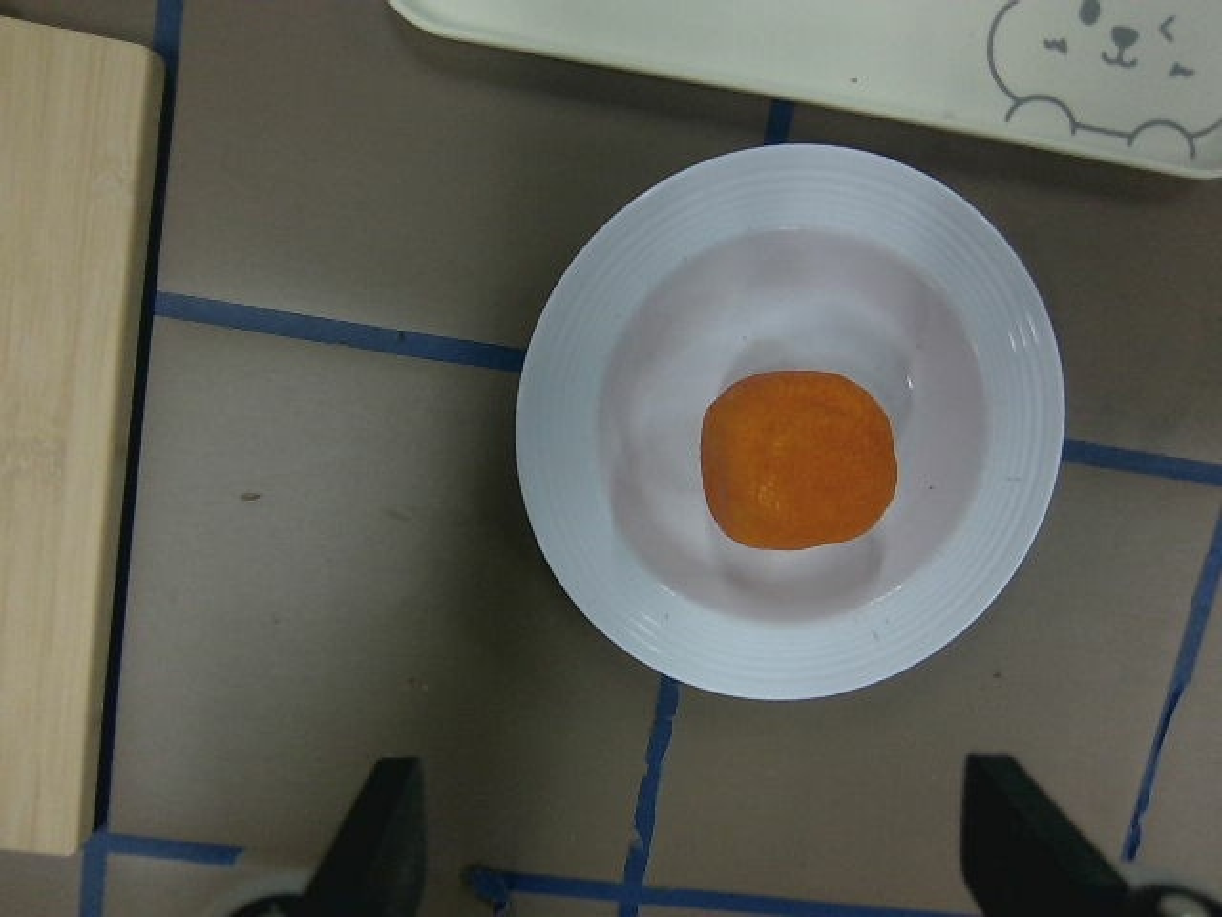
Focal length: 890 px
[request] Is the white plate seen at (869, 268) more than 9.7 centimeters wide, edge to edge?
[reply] Yes.
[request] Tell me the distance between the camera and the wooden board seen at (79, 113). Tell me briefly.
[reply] The depth is 33.4 centimeters.
